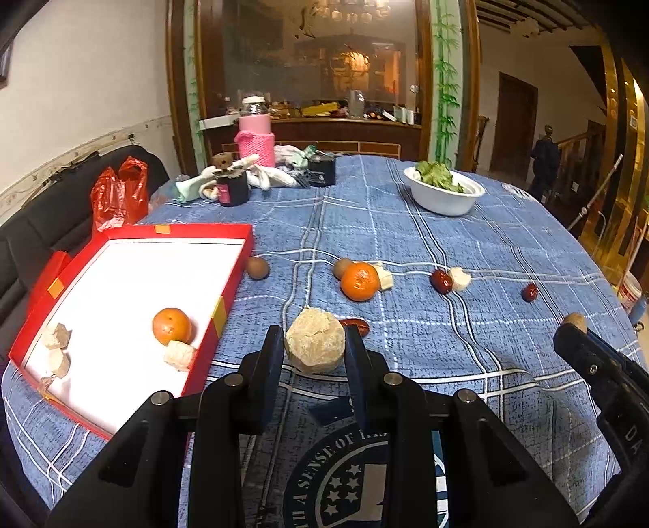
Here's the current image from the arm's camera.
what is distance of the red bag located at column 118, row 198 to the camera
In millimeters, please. About 665 millimeters from the camera.
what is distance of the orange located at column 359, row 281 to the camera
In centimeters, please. Close to 21 centimeters.
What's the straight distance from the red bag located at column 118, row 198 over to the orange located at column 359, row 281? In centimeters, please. They're about 89 centimeters apart.
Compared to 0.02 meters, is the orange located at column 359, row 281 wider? Yes
